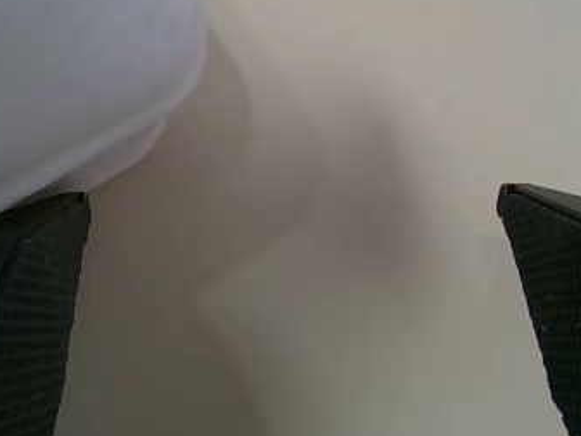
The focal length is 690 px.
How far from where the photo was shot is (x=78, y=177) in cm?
9.7

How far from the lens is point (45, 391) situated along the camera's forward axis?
7.7cm

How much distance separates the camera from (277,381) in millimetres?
107

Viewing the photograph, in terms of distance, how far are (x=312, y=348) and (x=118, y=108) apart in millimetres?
47

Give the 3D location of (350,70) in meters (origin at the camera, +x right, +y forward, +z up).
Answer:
(0.011, 0.130, 0.028)

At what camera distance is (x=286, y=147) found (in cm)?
11.9

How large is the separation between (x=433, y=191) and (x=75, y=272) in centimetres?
7.1

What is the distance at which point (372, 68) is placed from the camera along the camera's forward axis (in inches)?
5.23

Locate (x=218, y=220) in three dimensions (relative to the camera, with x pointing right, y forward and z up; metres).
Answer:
(-0.011, 0.110, 0.000)

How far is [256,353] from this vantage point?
0.106m

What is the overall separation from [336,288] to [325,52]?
0.148 ft

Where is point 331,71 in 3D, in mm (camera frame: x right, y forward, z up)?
(8, 128, 28)

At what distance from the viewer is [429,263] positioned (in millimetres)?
122

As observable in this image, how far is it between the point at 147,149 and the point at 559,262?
60mm

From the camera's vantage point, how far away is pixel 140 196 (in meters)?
0.103

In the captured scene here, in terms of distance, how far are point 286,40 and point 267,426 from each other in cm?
6.7

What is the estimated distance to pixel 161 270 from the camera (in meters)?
0.103

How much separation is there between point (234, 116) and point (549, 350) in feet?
0.194
